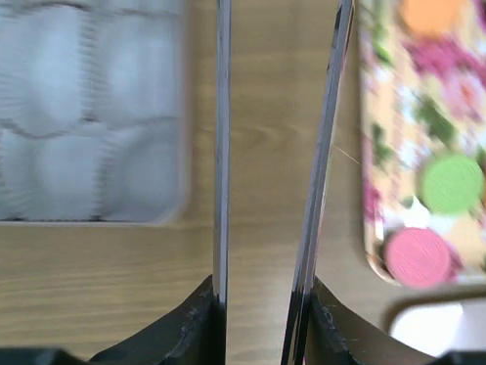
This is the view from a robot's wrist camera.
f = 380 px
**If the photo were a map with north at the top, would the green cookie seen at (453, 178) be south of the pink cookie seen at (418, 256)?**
no

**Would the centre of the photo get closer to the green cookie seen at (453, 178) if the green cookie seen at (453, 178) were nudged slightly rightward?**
no

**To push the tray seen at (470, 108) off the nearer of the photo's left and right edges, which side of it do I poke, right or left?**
left

